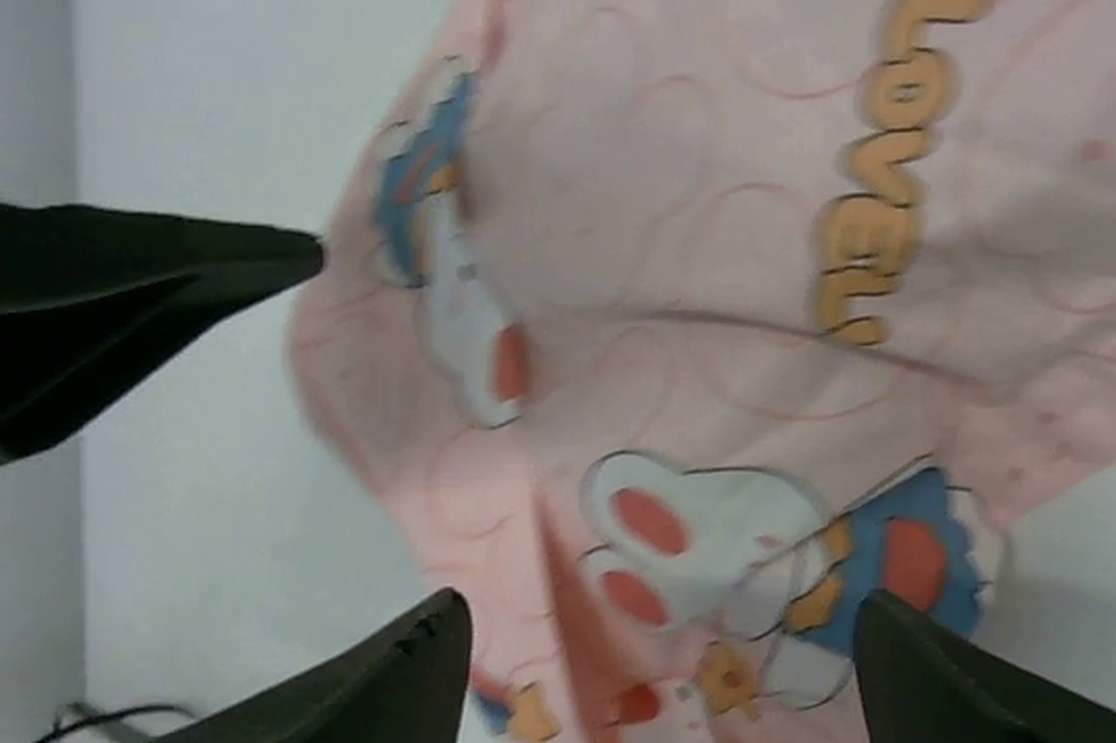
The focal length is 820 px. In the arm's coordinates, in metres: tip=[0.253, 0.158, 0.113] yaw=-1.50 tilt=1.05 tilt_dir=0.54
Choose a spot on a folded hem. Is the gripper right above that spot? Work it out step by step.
Folded hem: pixel (725, 663)
Spot straight below the gripper: (840, 581)
Offset right in the picture ≈ -0.039 m
Offset up in the picture ≈ -0.025 m
Picture right, in the arm's axes = (cos(yaw), sin(yaw)) = (cos(-1.50), sin(-1.50)) = (0.071, -0.997)
Picture up, in the arm's axes = (-sin(yaw), cos(yaw)) = (0.997, 0.071)
Move = offset right · picture right + offset up · picture up = -0.039 · (0.071, -0.997) + (-0.025) · (0.997, 0.071) = (-0.028, 0.037) m
New position = tip + move = (0.253, 0.158) + (-0.028, 0.037) = (0.225, 0.195) m
Length of the move = √((-0.028)² + 0.037²) = 0.046 m
Lined up (within 0.02 m)? 0.046 ≥ 0.02, so no
